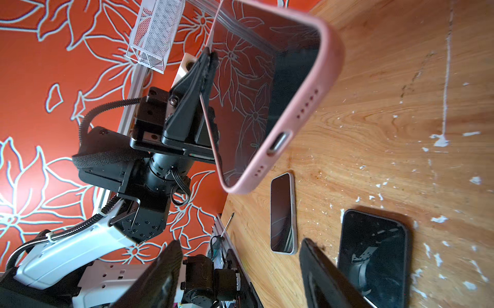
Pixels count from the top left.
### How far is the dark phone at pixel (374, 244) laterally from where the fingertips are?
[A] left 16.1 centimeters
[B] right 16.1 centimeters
B

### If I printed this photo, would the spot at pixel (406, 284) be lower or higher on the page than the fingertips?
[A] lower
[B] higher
A

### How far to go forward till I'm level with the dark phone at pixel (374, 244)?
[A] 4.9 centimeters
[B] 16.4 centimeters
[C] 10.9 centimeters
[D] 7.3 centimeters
D

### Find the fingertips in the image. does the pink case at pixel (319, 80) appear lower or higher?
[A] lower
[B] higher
B

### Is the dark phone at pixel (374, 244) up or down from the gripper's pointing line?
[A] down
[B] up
A

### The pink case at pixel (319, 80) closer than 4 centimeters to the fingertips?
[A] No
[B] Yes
A

